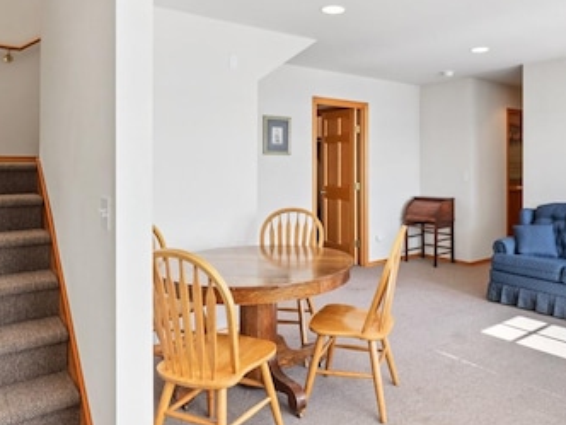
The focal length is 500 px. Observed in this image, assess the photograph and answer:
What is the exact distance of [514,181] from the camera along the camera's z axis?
6.73m

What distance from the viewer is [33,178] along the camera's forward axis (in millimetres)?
3051

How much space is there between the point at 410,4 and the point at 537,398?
2.59 m

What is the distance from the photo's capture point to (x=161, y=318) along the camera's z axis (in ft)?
7.19

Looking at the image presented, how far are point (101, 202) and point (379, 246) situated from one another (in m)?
4.88

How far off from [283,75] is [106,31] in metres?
3.80

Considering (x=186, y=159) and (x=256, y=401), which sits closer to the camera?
(x=256, y=401)

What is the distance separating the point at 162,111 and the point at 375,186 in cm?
332

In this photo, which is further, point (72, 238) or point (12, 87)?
point (12, 87)

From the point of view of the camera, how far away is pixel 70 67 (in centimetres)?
218

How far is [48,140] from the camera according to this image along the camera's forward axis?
263 cm

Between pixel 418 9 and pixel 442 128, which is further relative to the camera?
pixel 442 128

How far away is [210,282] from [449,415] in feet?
4.84

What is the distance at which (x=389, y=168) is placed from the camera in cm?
635

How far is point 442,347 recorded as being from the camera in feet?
11.3

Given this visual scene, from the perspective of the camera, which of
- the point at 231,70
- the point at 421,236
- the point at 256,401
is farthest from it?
the point at 421,236

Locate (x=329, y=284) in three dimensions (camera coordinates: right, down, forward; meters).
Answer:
(0.24, 0.35, 2.47)

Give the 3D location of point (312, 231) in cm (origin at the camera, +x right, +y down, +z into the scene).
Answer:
(24, 13, 368)

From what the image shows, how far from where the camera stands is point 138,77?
5.58 feet

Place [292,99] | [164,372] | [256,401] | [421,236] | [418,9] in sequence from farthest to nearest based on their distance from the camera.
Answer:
[421,236] → [292,99] → [418,9] → [256,401] → [164,372]

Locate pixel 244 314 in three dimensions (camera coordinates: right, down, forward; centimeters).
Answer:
(-19, 56, 285)

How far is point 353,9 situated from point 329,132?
3.01 meters

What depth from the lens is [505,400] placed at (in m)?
2.67
